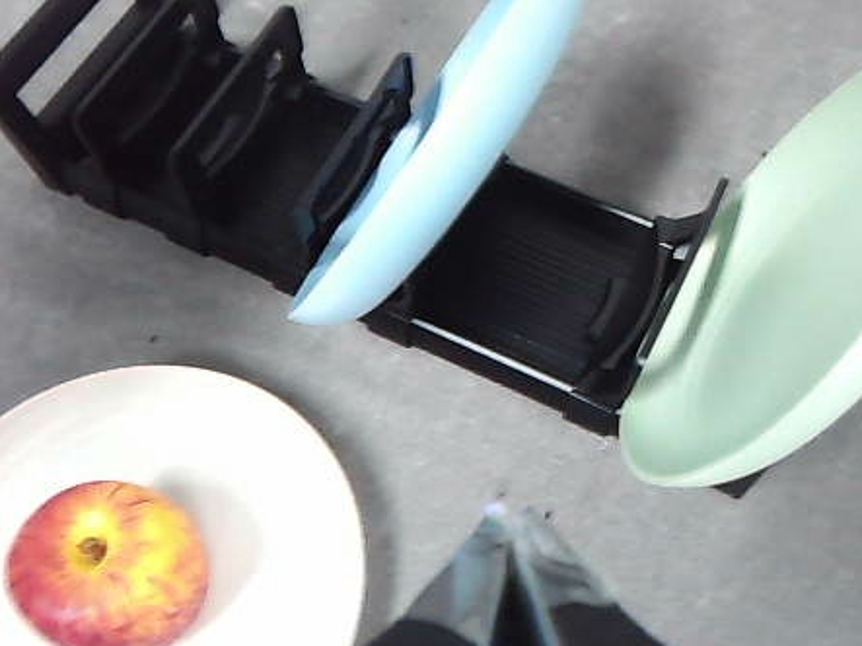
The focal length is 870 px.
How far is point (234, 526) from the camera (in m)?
0.406
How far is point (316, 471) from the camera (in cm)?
39.4
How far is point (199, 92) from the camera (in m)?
0.480
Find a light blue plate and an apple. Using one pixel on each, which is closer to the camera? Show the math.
Light blue plate: at (467, 119), depth ≈ 28.1 cm
Apple: at (109, 571), depth ≈ 33.2 cm
Depths: 28.1 < 33.2
Closer to the camera: light blue plate
